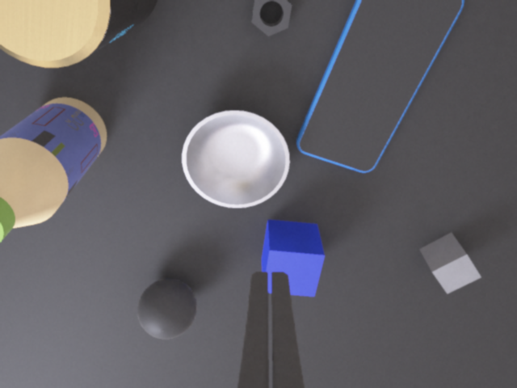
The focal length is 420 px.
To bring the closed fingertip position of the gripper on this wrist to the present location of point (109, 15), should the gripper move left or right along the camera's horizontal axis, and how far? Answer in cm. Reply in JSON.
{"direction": "left", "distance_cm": 7.2}

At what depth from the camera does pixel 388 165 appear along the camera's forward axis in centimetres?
36.1

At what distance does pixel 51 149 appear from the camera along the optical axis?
26.3 cm

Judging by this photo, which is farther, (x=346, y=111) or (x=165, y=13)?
(x=346, y=111)

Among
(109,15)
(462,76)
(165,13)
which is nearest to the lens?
(109,15)

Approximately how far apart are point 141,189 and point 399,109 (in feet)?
0.747

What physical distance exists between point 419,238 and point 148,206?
259 millimetres

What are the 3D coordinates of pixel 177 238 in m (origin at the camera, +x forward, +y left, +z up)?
(0.398, 0.078, -0.043)

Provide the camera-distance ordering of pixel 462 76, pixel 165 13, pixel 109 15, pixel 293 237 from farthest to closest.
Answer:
pixel 293 237 → pixel 462 76 → pixel 165 13 → pixel 109 15

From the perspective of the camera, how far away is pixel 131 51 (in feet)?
1.019

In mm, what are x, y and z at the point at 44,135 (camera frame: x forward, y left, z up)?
(269, 138, 38)

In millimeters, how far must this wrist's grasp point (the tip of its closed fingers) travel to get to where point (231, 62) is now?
213

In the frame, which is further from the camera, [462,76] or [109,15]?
[462,76]

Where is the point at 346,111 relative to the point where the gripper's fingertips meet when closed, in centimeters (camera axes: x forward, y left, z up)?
(18.0, -6.6, 9.4)

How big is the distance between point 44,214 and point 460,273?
345mm

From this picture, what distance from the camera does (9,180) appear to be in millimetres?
236

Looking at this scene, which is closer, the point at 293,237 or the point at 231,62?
the point at 231,62

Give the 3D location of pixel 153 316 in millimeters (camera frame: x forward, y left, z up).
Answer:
(377, 96, -111)

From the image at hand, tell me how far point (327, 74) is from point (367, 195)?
0.393ft

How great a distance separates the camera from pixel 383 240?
15.78 inches

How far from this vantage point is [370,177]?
36.6 cm

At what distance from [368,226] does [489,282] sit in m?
0.152

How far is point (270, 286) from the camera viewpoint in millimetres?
366

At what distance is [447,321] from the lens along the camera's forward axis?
457 mm

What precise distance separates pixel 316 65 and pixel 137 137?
0.512ft

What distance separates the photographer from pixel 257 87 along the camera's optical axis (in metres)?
0.325
